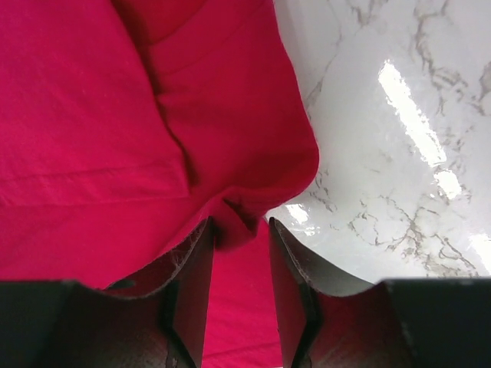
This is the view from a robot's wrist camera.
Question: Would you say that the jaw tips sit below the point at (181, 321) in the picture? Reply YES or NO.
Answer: NO

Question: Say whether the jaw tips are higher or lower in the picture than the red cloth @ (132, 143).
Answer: lower

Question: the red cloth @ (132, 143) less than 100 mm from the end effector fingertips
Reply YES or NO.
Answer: YES

